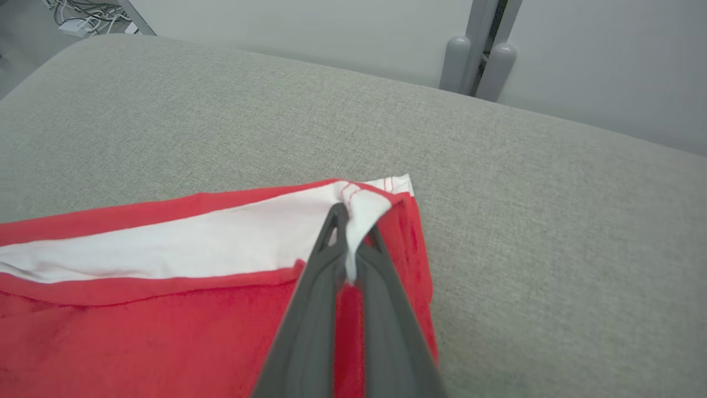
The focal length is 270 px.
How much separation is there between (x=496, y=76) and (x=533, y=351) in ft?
1.49

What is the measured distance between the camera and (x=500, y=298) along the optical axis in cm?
14.9

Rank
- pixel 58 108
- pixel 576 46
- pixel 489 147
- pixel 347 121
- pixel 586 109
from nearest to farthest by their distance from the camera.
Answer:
pixel 489 147 → pixel 347 121 → pixel 58 108 → pixel 576 46 → pixel 586 109

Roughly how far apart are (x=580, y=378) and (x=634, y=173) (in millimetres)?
148

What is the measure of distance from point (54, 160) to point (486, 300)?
1.298 feet

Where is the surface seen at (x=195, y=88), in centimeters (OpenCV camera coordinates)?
(-16.4, -11.2, 28.2)

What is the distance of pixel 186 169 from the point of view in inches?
8.74

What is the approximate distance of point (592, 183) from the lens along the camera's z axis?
0.591 ft

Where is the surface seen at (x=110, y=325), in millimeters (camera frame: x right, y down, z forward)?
(-140, 76, 152)

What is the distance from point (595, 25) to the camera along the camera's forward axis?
34.0 cm

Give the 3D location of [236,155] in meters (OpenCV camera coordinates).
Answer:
(-0.095, -0.033, 0.223)

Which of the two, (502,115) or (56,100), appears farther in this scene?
(56,100)

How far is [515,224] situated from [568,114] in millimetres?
433

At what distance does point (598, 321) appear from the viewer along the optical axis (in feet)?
0.46

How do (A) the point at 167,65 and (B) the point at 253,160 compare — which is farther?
(A) the point at 167,65

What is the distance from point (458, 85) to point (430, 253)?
17.29 inches

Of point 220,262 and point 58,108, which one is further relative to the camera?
point 58,108

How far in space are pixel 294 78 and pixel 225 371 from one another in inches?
9.86

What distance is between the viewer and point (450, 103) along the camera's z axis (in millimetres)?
235

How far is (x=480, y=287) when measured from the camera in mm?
153

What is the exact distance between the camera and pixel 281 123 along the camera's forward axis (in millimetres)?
238

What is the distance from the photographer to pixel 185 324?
148 mm

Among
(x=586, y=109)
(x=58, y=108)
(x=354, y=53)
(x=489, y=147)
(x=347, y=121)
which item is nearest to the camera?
(x=489, y=147)
